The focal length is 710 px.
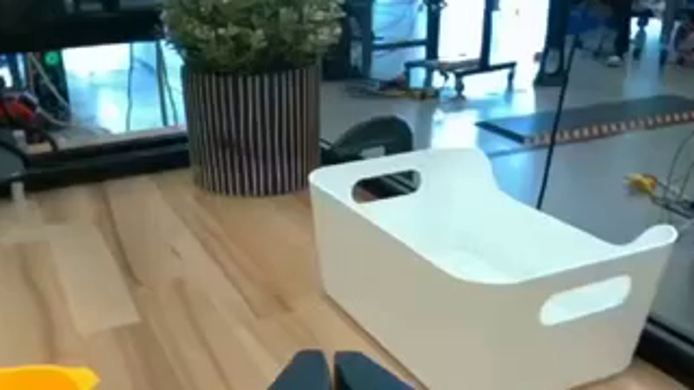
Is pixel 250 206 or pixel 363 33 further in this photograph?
pixel 363 33

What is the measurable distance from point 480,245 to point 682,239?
2.436 metres

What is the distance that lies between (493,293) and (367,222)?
3.52 inches

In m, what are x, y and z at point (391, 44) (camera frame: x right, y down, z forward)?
(0.300, -1.070, 5.244)

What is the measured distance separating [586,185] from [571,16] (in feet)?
6.506

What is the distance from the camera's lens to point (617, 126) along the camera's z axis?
413.1 centimetres

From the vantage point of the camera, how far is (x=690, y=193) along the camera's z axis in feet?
10.297

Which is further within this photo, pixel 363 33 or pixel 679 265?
pixel 363 33

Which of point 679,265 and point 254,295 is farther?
point 679,265

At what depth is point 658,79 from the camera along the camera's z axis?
517.5 centimetres

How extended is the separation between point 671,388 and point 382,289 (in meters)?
0.164

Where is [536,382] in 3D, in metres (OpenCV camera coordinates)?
(0.098, 0.098, 0.372)

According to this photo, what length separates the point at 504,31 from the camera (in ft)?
17.282

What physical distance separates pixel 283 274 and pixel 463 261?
0.434 ft

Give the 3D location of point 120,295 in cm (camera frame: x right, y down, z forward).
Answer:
(-16.0, 7.1, 48.1)

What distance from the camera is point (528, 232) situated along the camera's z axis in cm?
48.3

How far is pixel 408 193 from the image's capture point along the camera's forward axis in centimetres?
54.8

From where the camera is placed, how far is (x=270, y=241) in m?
0.573

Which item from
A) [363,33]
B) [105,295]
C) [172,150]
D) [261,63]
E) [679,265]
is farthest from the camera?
[363,33]

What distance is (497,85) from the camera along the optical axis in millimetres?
5100

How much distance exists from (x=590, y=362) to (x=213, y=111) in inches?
15.63

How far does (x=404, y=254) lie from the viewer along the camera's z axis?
37.2cm

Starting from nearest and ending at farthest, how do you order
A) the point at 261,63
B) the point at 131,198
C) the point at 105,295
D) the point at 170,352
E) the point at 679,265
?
the point at 170,352
the point at 105,295
the point at 261,63
the point at 131,198
the point at 679,265
